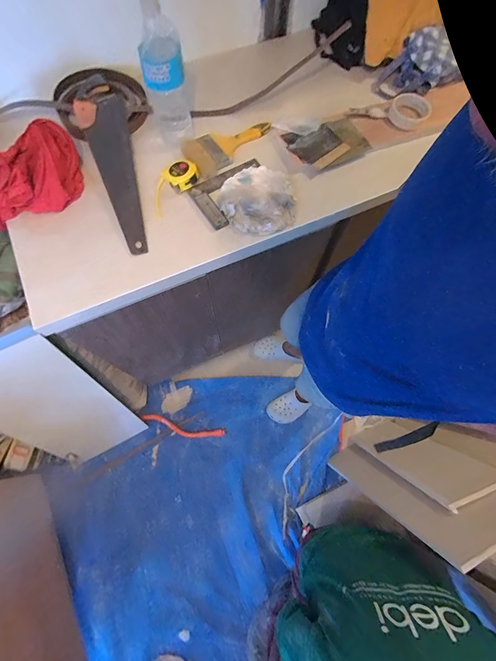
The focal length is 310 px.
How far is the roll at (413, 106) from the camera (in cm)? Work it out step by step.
Opposite edges: (387, 112), (431, 112)
Physical span: about 11.0 cm
Span in pixels = 431 - 387 = 44 px
Depth = focal length * physical span / span in pixels = 310 * 11.0 / 44 = 77.5 cm
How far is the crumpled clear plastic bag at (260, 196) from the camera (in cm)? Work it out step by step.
Opposite edges: (215, 199), (295, 200)
Physical span: about 17.6 cm
Span in pixels = sqrt((295 - 215)^2 + (200 - 199)^2) = 80 px
Depth = focal length * physical span / span in pixels = 310 * 17.6 / 80 = 68.2 cm
